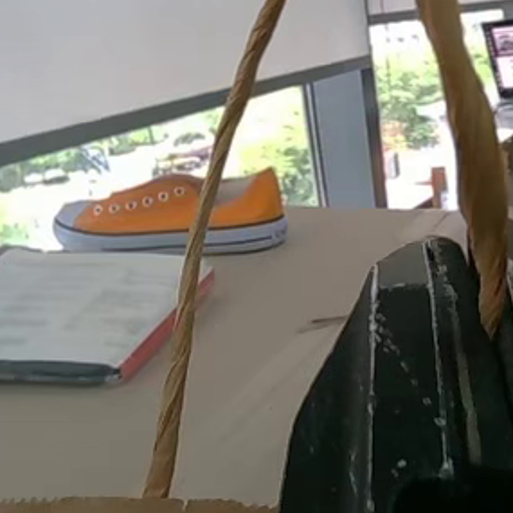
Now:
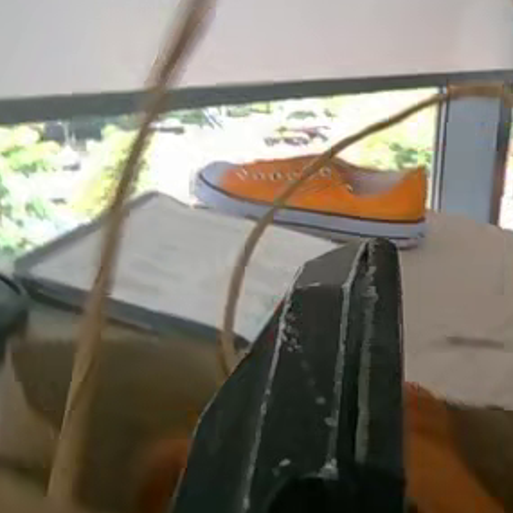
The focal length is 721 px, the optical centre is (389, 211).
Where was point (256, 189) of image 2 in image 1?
[113, 222]
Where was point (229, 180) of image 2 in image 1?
[85, 219]
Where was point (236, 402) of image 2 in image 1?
on the gripper
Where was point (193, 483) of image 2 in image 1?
on the gripper
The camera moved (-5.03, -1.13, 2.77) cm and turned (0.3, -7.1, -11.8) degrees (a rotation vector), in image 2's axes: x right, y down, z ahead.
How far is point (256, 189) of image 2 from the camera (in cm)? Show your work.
Match in image 1: (113, 222)
Lens distortion: small
With the camera's turn undone = (113, 222) rotated by (-0.3, 7.1, 11.8) degrees = (214, 180)
Shift in x = 214 - 256 = -42 px
Pixels from centre = 214 - 389 = -175 px
Depth = (focal length × move right - pixels from centre × move ahead) / shift = (721 × (-5.03) - (-175) × 2.77) / (-42) = (-3626.63 - (-484.75)) / (-42) = -3141.88 / (-42) = 74.8 cm
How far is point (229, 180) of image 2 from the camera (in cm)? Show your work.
Match in image 1: (85, 219)
Lens distortion: small
With the camera's turn undone = (85, 219) rotated by (-0.3, 7.1, 11.8) degrees = (189, 172)
Shift in x = 189 - 229 = -40 px
Pixels from centre = 189 - 389 = -200 px
Depth = (focal length × move right - pixels from centre × move ahead) / shift = (721 × (-5.03) - (-200) × 2.77) / (-40) = (-3626.63 - (-554)) / (-40) = -3072.63 / (-40) = 76.8 cm
